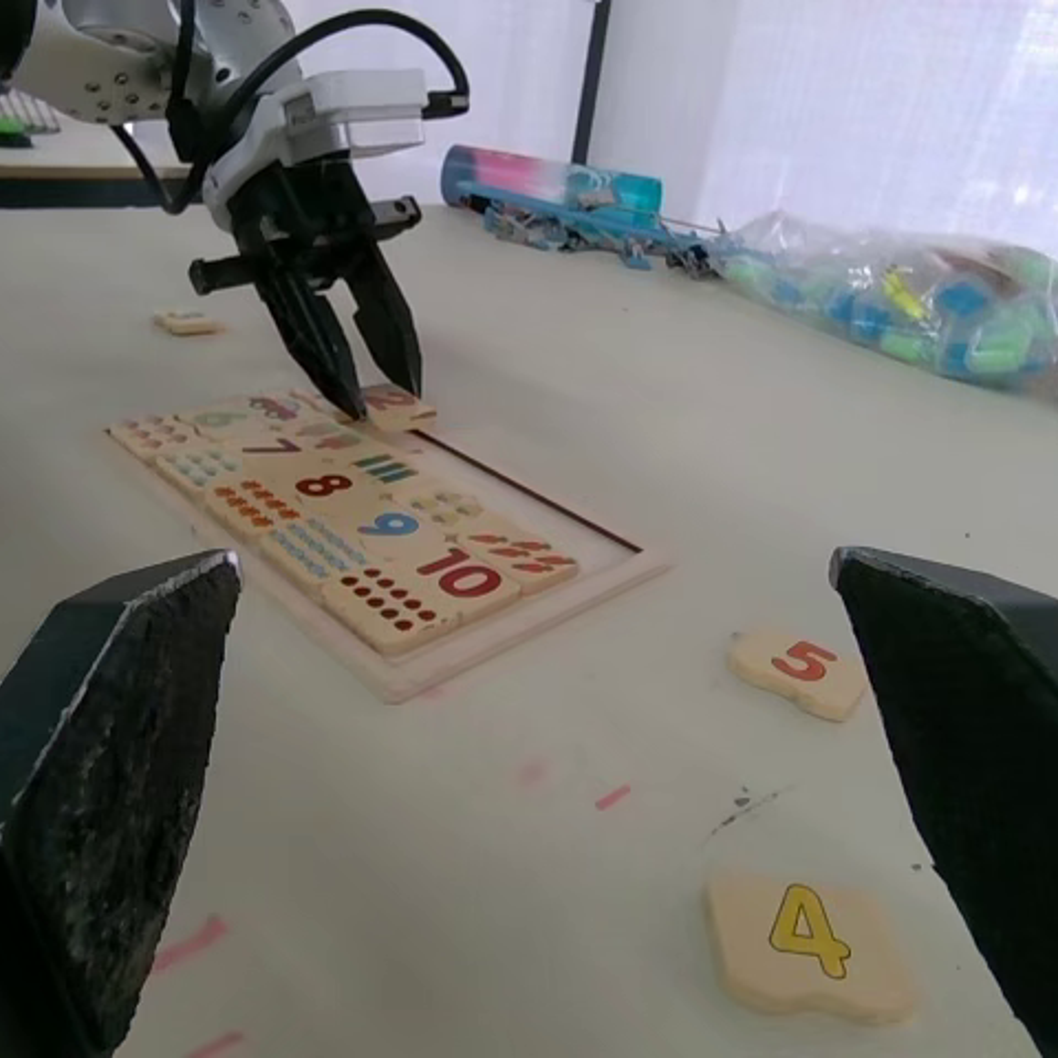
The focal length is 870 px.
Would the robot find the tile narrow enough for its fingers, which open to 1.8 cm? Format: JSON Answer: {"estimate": false}
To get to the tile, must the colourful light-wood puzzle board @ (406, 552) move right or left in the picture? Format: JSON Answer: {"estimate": "right"}
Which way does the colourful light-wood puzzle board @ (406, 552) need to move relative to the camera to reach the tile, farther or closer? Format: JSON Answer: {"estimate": "closer"}
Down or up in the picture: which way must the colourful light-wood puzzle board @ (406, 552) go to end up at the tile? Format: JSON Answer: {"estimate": "down"}
